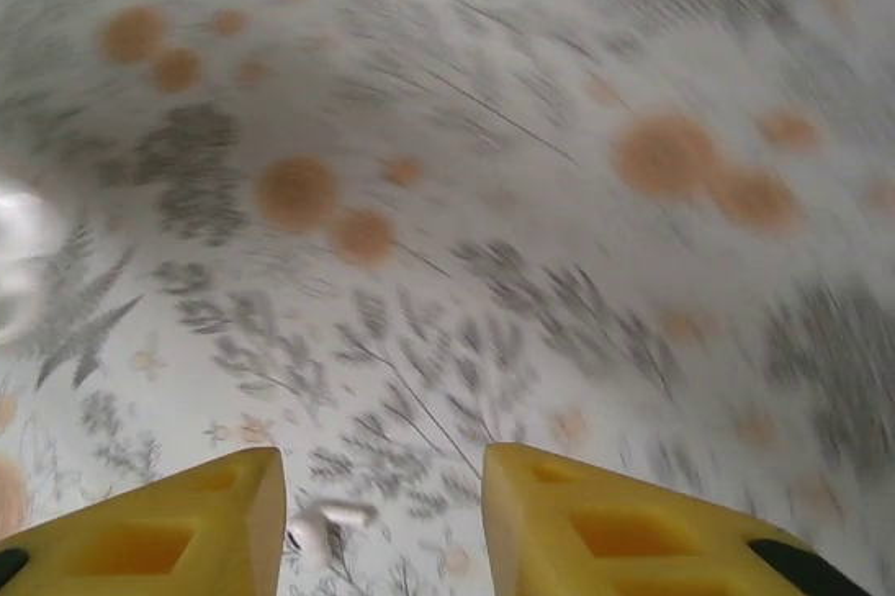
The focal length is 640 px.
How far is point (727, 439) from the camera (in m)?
0.245
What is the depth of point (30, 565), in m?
0.061
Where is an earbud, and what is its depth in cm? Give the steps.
Pixel: (311, 529)
Endpoints: (299, 551), (350, 503)
Apparent size = sqrt((350 - 299)**2 + (551 - 503)**2) = 70 px
Real size ~ 2.7 cm
Depth = focal length * real size / apparent size = 640 * 2.7 / 70 = 24.7 cm
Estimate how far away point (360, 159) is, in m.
0.312
